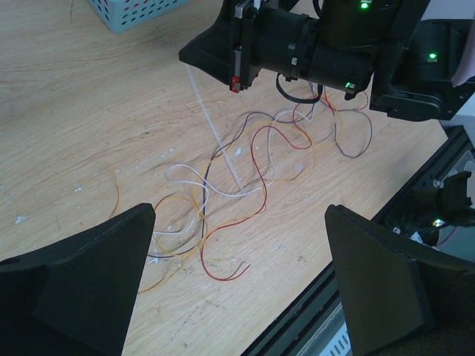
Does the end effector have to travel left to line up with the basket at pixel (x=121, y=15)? Yes
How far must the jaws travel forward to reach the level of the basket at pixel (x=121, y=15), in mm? 322
